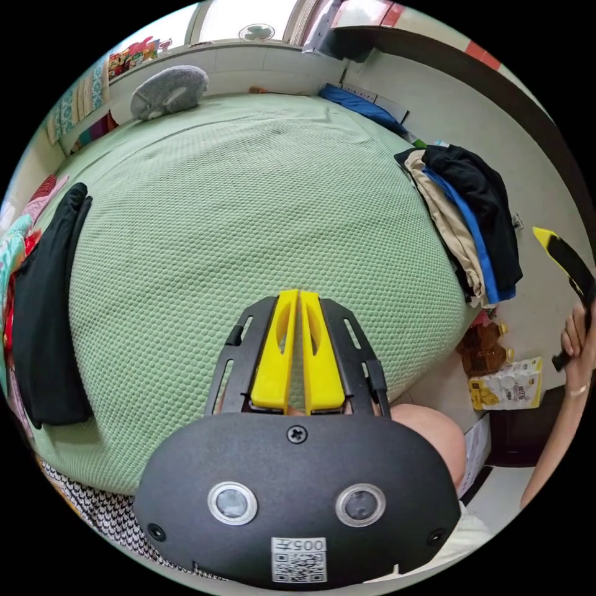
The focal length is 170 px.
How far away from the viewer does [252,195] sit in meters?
0.229

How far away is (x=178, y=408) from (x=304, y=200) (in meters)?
0.313

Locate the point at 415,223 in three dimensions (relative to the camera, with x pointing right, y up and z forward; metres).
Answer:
(0.230, 0.158, 0.284)

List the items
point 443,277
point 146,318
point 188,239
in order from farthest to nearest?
point 443,277, point 188,239, point 146,318

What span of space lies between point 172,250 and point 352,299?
0.234m

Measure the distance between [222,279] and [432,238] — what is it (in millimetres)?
390

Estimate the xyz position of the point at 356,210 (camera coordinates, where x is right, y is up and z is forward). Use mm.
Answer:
(91, 152, 253)

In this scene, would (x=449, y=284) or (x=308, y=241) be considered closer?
(x=308, y=241)

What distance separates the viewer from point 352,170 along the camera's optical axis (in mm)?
299

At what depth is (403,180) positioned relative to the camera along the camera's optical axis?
0.335m

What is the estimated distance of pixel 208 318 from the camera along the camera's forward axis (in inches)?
6.51

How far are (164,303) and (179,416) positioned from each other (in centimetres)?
12.5

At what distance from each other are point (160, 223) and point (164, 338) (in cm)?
16.6

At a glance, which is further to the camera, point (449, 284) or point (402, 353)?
point (449, 284)

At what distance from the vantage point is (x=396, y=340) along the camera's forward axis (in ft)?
0.642

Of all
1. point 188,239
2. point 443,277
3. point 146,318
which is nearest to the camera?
point 146,318

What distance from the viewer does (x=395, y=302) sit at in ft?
0.687

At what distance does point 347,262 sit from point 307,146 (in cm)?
33.8

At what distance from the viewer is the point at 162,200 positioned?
0.197 meters

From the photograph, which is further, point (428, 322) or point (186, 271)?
point (428, 322)

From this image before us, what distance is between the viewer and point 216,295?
17.5cm

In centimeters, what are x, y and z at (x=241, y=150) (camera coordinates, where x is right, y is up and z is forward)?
(-12.4, 31.8, 26.7)

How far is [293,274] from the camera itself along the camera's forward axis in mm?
199
